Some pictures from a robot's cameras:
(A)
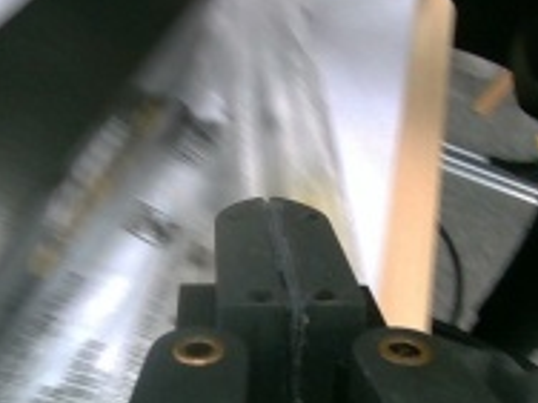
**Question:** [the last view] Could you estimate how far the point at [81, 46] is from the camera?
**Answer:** 183 mm

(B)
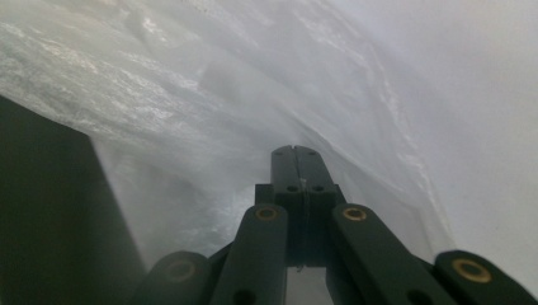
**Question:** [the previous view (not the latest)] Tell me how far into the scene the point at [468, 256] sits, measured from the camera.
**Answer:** 1234 mm

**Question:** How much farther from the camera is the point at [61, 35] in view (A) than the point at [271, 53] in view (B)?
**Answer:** 39 mm

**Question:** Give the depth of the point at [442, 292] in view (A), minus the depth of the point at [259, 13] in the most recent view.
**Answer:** 1017 mm

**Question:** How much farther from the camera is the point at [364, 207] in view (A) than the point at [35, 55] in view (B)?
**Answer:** 111 mm

